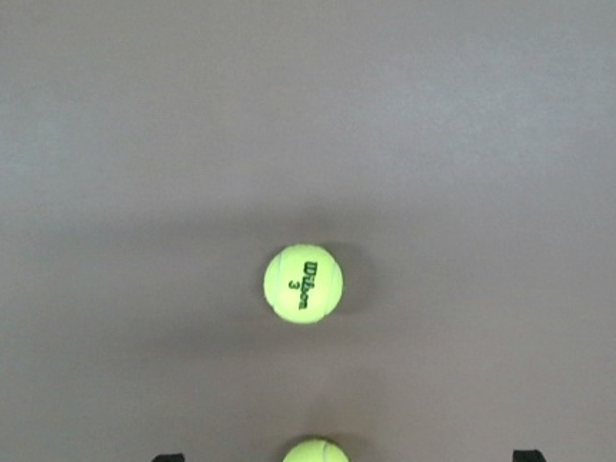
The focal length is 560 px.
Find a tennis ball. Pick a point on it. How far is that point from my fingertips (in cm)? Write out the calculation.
Where the fingertips would meet: pixel (350, 461), depth ≈ 16.4 cm
Tennis ball: pixel (302, 285), depth ≈ 45.6 cm
Forward = object depth - fingertip depth = 45.6 - 16.4 = 29.2 cm
Right of the fingertips ≈ -5.8 cm
Down from the fingertips ≈ -3.9 cm
Total distance = √(forward² + right² + down²) = √(29.2² + (-5.8)² + (-3.9)²) = 30.0 cm
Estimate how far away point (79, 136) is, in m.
0.493
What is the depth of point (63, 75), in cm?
48.3
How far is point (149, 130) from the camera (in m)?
0.492
